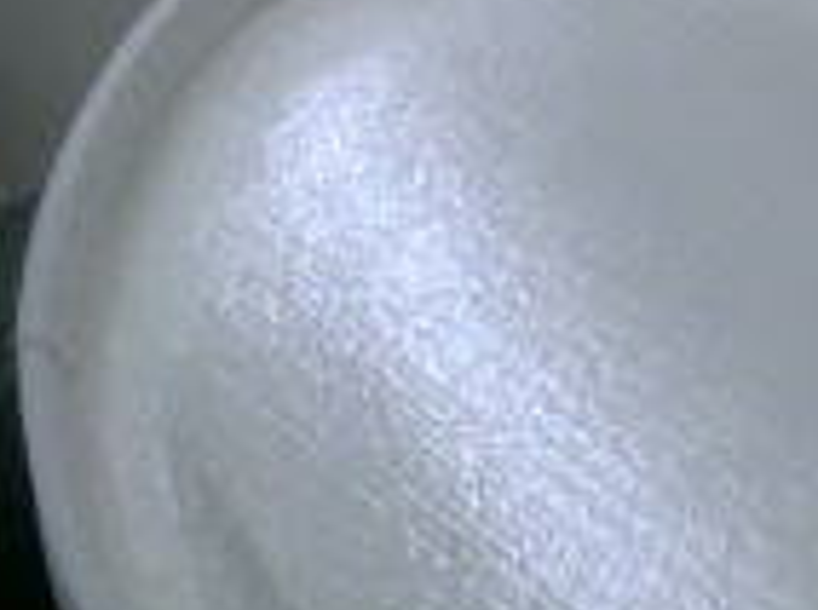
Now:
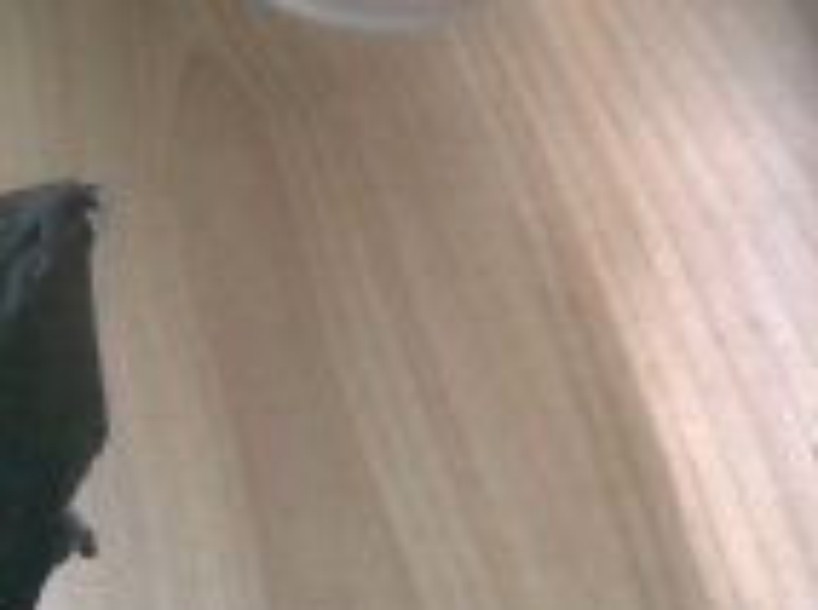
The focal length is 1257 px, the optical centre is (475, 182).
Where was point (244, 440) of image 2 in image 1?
out of view
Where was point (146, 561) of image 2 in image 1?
out of view
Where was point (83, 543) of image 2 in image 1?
out of view
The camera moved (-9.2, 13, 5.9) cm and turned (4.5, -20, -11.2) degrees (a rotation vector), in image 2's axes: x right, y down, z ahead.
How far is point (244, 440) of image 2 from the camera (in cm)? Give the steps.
Same point in image 1: out of view, so can't triangulate
Depth by eye ≈ 21.8 cm
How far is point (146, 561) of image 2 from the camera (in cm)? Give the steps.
Same point in image 1: out of view, so can't triangulate
Depth by eye ≈ 20.9 cm
